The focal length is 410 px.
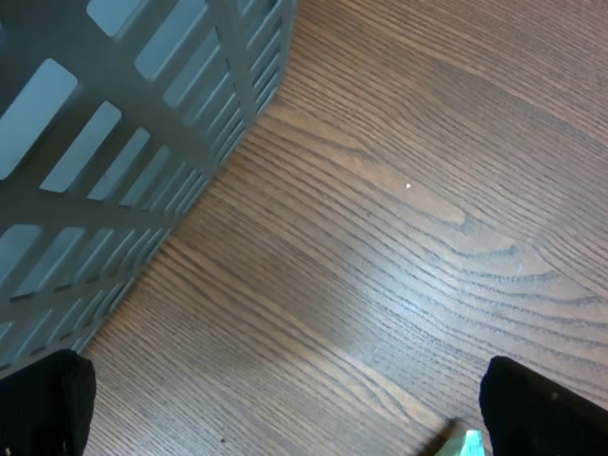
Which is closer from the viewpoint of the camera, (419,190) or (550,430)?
(550,430)

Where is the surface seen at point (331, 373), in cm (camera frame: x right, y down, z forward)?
(1.8, 9.8, 27.9)

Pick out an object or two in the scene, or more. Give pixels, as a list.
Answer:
- grey slatted plastic basket (29, 166)

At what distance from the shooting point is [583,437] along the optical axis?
6.7 centimetres

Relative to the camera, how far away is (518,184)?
0.29 m

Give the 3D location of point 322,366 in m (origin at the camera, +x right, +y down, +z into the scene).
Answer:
(0.012, 0.094, 0.279)

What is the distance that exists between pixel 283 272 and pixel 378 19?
0.19 m

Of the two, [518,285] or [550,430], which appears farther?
[518,285]

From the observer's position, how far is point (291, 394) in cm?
27.8

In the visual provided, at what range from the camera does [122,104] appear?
0.12m

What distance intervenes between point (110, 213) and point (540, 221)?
26.7 cm

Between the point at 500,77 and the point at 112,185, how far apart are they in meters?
0.27

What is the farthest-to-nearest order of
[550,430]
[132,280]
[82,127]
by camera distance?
[132,280], [82,127], [550,430]

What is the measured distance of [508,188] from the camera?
0.29 m

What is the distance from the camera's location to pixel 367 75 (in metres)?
0.29

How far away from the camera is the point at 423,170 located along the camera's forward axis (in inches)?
11.33

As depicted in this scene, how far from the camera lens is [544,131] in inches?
11.39

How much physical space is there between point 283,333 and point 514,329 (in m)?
0.15
